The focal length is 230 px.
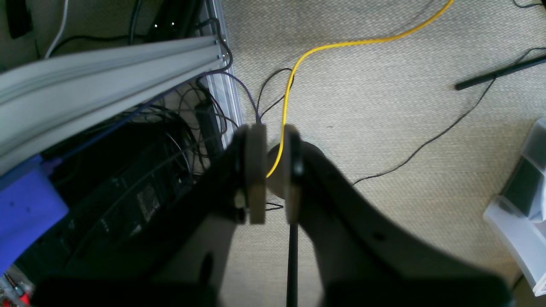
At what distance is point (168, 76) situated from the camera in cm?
32.9

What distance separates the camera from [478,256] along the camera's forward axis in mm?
862

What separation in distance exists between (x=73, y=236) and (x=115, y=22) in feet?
1.72

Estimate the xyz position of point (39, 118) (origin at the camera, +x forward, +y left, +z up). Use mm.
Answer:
(167, 170, 26)

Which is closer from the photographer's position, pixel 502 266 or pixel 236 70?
pixel 236 70

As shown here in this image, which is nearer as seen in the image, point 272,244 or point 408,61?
point 408,61

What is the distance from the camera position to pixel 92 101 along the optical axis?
0.687 ft

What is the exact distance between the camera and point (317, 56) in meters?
0.59

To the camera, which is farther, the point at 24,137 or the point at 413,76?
the point at 413,76

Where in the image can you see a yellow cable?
(341,44)

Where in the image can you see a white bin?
[524, 204]

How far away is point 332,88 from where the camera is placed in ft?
2.05

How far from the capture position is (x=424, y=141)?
66.9 centimetres

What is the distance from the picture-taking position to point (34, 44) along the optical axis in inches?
25.25

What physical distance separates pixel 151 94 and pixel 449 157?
78.4 cm

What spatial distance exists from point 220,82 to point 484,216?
94.4 cm

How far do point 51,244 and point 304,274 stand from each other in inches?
35.36

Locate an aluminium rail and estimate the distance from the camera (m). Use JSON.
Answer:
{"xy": [106, 73], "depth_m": 0.226}

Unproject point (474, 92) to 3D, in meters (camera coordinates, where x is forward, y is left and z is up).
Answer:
(0.593, -0.514, 0.157)

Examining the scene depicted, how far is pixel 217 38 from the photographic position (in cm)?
51.1
